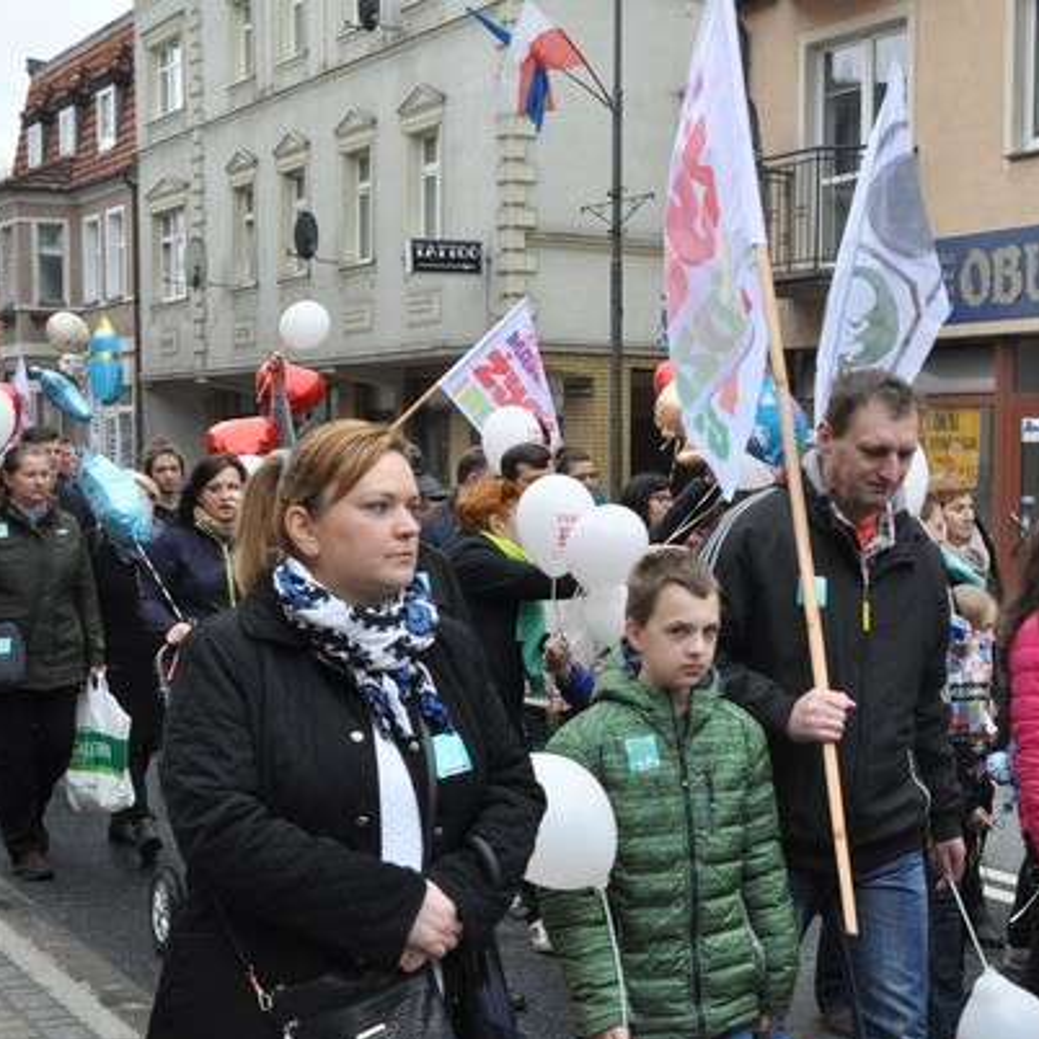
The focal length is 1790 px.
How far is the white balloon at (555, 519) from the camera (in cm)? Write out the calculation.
Edge pixels: (569, 476), (533, 563)
Real span ≈ 33.9 cm
Apparent span = √((569 - 533)² + (563 - 476)²) = 94 px
Depth = focal length · real span / apparent span = 1790 · 33.9 / 94 = 645.5 cm
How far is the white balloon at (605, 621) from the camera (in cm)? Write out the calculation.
Edge pixels: (603, 588), (603, 649)
Real span ≈ 20.5 cm
Apparent span = 649 - 588 = 61 px
Depth = focal length · real span / apparent span = 1790 · 20.5 / 61 = 601.6 cm
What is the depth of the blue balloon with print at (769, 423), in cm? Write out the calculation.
Edge pixels: (772, 377), (753, 457)
Real span ≈ 35.1 cm
Apparent span = √((772 - 753)² + (457 - 377)²) = 82 px
Depth = focal length · real span / apparent span = 1790 · 35.1 / 82 = 766.2 cm
